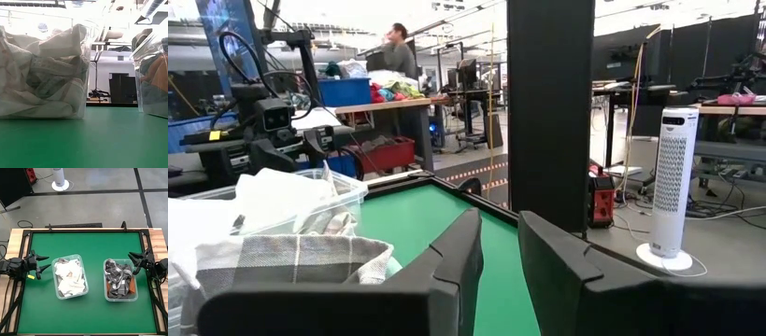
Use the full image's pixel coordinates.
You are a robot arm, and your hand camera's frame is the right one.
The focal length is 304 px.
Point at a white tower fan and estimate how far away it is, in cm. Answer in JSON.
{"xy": [673, 177], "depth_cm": 170.3}
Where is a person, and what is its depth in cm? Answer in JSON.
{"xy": [396, 52], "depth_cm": 321.0}
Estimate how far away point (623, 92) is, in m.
2.790
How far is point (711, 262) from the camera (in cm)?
179.2
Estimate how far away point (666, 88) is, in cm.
277.5
